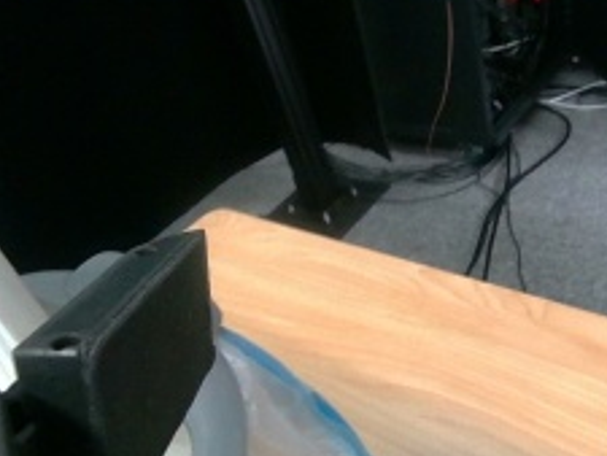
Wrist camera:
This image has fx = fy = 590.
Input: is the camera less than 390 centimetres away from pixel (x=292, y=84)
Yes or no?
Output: Yes.
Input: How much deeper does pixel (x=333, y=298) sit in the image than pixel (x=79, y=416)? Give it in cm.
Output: 49 centimetres.
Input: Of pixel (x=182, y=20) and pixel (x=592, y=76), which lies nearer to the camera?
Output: Pixel (x=182, y=20).
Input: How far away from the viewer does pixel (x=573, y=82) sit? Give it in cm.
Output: 200 centimetres.
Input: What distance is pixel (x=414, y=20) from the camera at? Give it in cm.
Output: 147 centimetres.
